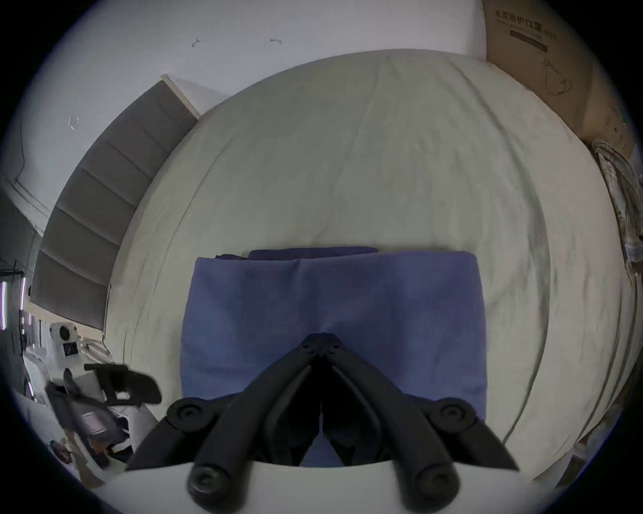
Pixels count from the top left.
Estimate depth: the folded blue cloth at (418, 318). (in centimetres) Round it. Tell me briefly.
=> Estimated at 11 cm.
